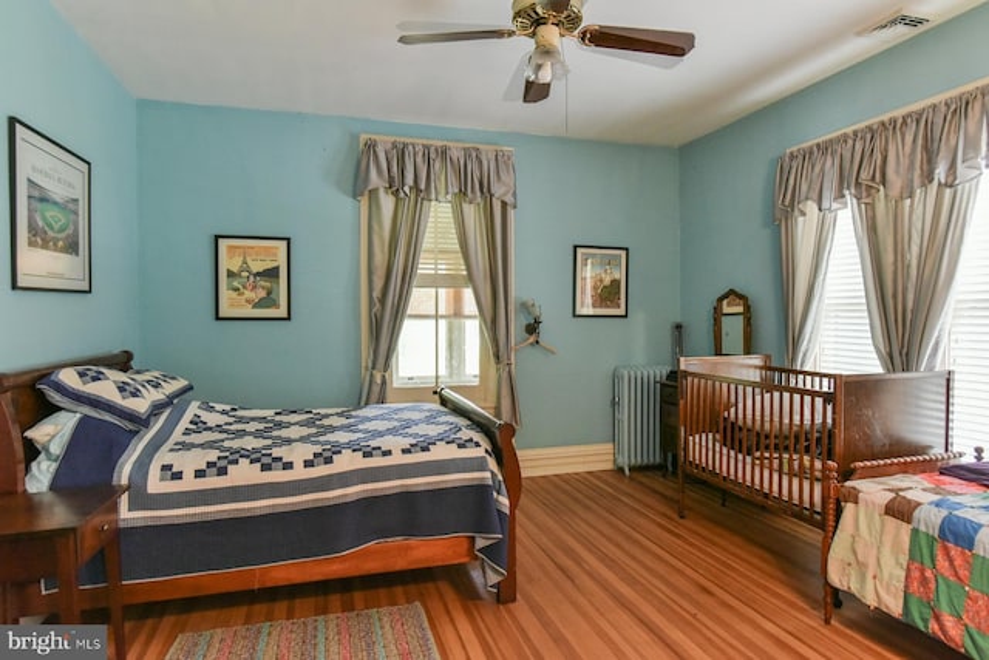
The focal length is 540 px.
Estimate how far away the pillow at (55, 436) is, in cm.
198.8
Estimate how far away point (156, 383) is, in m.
2.702
